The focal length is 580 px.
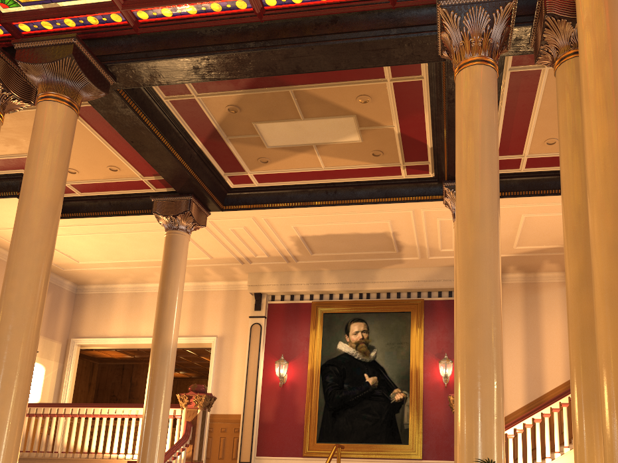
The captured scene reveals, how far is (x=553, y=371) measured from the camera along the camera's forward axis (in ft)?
37.6

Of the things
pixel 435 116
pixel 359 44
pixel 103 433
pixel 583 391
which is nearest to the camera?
pixel 583 391

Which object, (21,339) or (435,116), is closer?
(21,339)

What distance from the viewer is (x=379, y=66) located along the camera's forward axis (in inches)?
235

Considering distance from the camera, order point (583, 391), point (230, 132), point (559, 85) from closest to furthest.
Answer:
point (583, 391) → point (559, 85) → point (230, 132)

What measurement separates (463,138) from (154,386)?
5441 mm

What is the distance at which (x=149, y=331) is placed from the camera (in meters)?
14.1

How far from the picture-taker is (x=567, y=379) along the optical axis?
1133 centimetres

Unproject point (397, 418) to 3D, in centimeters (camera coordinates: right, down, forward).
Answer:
(189, 390, 1161)

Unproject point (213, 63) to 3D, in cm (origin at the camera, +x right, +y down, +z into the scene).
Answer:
(-95, -162, 614)

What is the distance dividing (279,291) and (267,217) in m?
3.05

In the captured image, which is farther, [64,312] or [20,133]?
[64,312]

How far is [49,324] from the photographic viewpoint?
14.0 metres

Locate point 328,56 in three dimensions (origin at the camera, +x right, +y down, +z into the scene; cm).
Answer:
(18, -165, 591)

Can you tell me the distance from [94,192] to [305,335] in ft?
17.7

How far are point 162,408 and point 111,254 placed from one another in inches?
222

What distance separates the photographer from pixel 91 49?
635 centimetres

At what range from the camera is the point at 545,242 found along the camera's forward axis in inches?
423

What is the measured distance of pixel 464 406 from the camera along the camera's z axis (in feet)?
12.9

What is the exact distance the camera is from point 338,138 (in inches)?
306

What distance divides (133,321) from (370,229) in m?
6.84

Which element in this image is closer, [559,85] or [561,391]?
[559,85]

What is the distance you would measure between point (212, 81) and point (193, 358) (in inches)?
415
